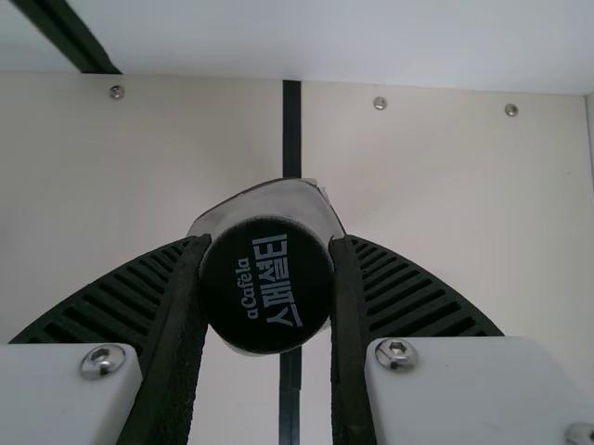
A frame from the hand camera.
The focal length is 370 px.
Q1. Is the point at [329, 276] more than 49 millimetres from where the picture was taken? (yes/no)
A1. Yes

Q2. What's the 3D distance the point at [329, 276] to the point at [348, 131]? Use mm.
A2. 285 millimetres

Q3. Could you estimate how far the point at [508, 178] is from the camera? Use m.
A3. 0.368 metres

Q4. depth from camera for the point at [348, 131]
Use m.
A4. 0.360 metres

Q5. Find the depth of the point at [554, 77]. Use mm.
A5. 350 millimetres

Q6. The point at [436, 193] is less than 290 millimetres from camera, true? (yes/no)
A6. No

